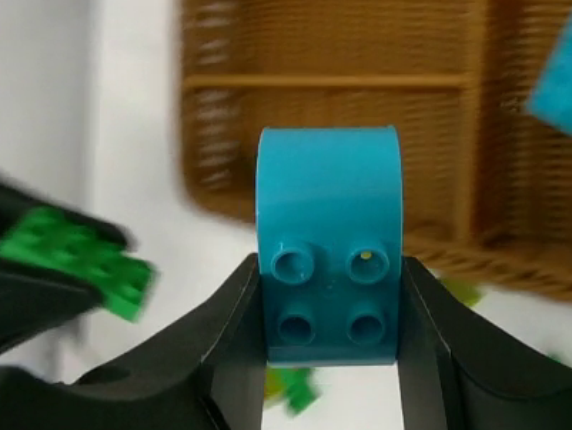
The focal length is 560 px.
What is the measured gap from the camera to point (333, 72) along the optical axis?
414 millimetres

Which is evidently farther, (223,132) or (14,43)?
(14,43)

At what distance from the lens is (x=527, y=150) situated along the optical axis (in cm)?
31.0

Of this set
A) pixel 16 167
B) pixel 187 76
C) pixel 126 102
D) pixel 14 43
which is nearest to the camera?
pixel 187 76

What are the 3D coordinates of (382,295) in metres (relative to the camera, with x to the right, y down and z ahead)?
(0.022, 0.018, 0.127)

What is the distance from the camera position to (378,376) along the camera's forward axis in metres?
0.42

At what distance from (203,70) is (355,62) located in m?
0.13

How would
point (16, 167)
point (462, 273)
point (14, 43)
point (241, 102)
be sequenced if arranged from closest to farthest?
1. point (462, 273)
2. point (241, 102)
3. point (14, 43)
4. point (16, 167)

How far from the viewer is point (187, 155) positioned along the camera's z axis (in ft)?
1.53

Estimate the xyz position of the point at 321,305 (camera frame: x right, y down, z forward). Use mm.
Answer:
(8, 20, 128)

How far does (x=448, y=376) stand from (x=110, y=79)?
678mm

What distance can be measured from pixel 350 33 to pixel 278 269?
12.31 inches

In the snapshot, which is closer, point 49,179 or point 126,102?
point 126,102

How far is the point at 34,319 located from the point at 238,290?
169 millimetres

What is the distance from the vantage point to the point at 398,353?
0.13 metres

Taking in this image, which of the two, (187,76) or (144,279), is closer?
(144,279)

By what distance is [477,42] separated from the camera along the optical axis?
27.0 centimetres

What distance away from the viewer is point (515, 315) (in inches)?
13.15

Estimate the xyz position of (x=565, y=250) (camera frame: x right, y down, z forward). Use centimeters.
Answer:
(14.9, 1.9, 28.6)

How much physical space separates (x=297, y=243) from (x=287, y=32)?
357mm

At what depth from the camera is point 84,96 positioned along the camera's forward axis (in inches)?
32.03

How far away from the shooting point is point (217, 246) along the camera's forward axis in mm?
557

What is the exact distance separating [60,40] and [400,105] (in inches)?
22.51
